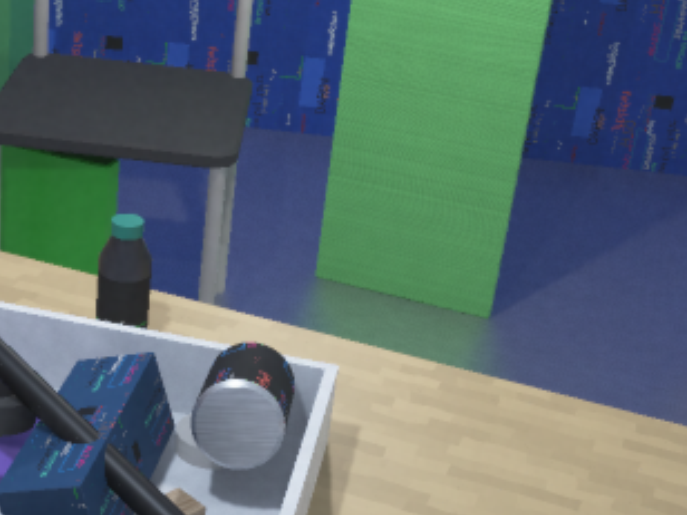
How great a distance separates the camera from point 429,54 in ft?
8.795

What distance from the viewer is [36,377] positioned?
105.2 centimetres

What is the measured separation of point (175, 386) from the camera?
1.216m

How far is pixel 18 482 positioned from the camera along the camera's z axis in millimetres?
984

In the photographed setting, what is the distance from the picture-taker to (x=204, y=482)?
1139mm

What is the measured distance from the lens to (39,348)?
1221 mm

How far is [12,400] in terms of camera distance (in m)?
1.060

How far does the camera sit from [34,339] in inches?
47.93

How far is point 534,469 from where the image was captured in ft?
4.032

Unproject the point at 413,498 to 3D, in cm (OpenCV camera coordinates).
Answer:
(5.8, 19.9, 116.6)
